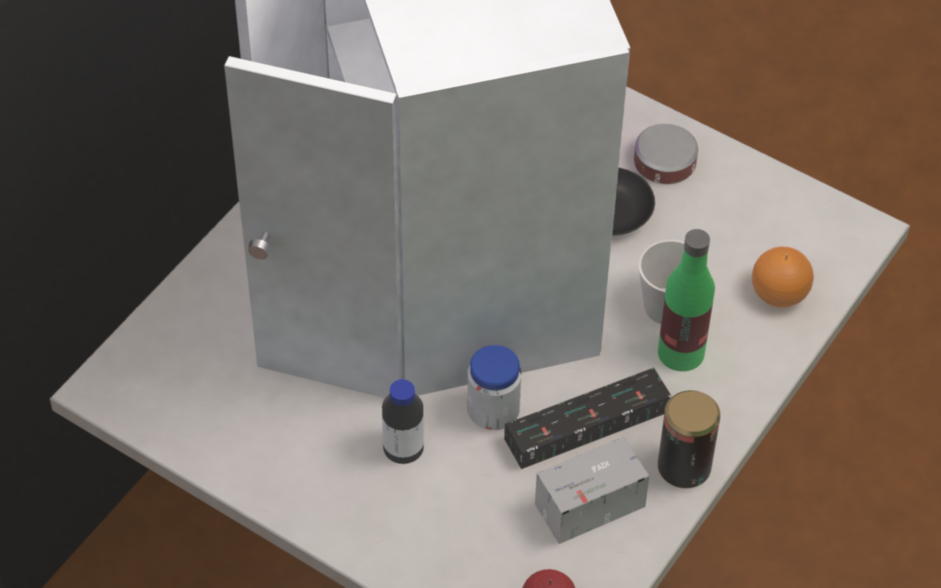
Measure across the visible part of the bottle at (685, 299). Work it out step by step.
Physical size ≈ 5.8 cm
Opposite edges: (665, 296), (712, 303)
Size in the image = √((712 - 665)² + (303 - 296)²) = 48 px
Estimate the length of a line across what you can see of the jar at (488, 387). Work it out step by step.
Physical size ≈ 6.3 cm
Opposite edges: (467, 387), (520, 387)
Size in the image = 520 - 467 = 53 px
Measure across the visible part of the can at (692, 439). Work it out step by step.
Physical size ≈ 6.5 cm
Opposite edges: (661, 435), (715, 443)
Size in the image = √((715 - 661)² + (443 - 435)²) = 55 px
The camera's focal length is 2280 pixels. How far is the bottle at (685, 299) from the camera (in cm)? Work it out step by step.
Depth = focal length × physical size / size in the image = 2280 × 5.8 / 48 = 275.5 cm
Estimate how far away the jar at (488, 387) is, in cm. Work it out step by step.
Depth = focal length × physical size / size in the image = 2280 × 6.3 / 53 = 271.0 cm
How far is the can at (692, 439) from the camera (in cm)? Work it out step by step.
Depth = focal length × physical size / size in the image = 2280 × 6.5 / 55 = 269.5 cm
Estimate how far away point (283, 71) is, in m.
2.428
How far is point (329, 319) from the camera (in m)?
2.746
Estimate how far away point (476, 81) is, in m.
2.422
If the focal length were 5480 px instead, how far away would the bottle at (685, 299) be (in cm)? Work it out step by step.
Depth = focal length × physical size / size in the image = 5480 × 5.8 / 48 = 662.2 cm
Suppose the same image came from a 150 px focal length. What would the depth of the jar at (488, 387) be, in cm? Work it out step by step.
Depth = focal length × physical size / size in the image = 150 × 6.3 / 53 = 17.8 cm
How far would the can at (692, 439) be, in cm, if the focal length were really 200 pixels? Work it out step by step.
Depth = focal length × physical size / size in the image = 200 × 6.5 / 55 = 23.6 cm
